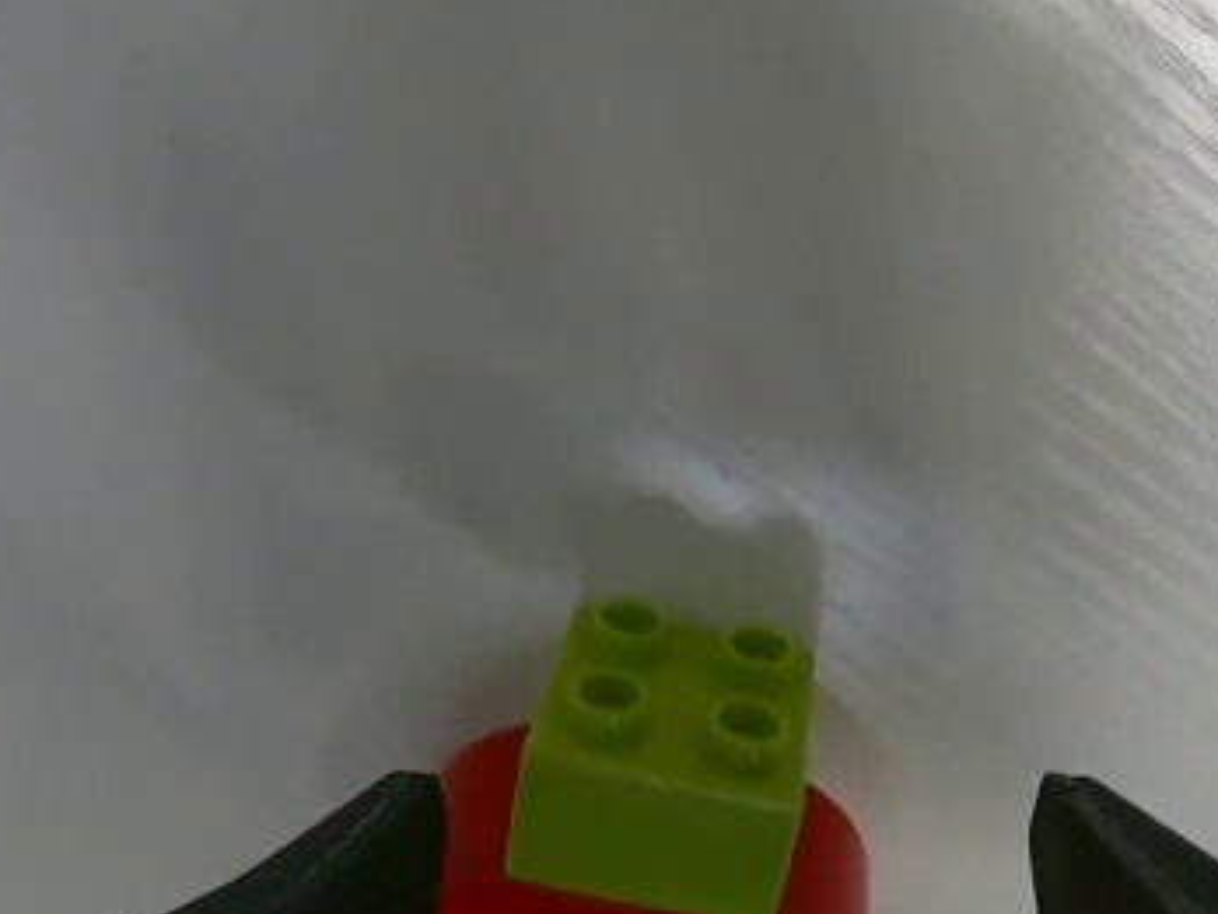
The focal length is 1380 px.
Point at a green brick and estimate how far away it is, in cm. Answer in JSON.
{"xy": [659, 786], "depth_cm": 15.0}
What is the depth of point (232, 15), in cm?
14.1
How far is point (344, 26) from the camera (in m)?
0.141
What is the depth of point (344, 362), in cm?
15.9
